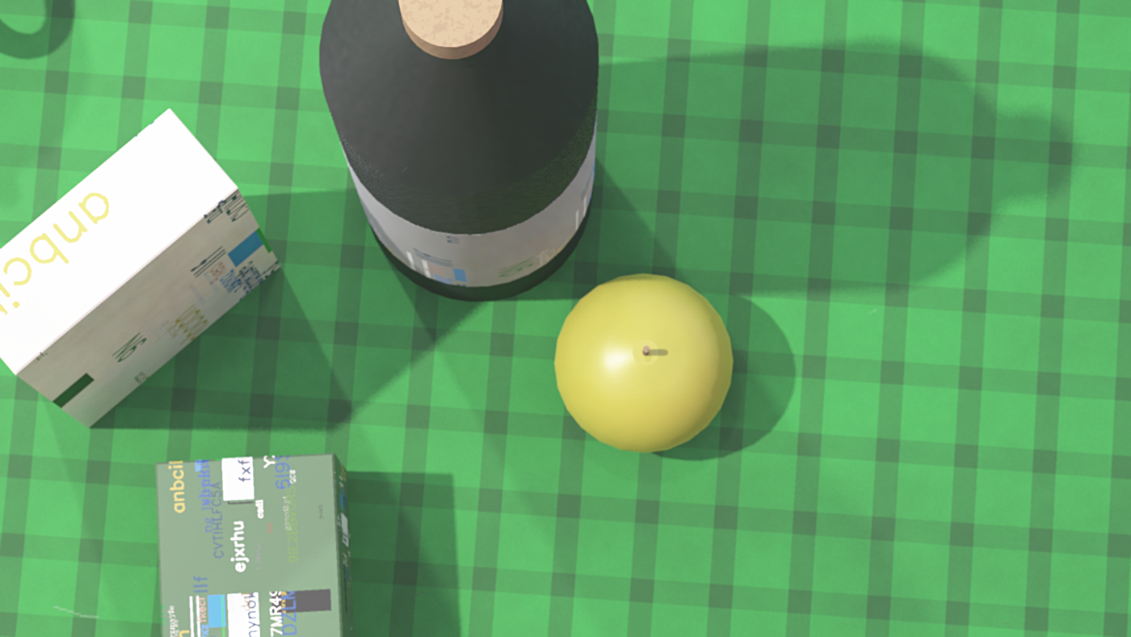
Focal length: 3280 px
Input: At what distance from the camera does the point at <489, 285> appear, in centimetres? Round it. Leave out the unit.
Output: 121
Input: For this image, determine the depth of the box at <127, 272>. In centimetres, please. Round it. Leave out the unit.
Output: 109
Input: What's the z-distance of the point at <523, 262> from the camera, in centimetres? Round it. Leave out the unit.
Output: 118
Input: Tell me the distance between the camera and the point at <329, 595>. In centimetres, please. Round it. Leave out the unit.
Output: 117
Input: Depth to the point at <31, 315>, please. In centimetres, please. Round it. Leave out the unit.
Output: 108
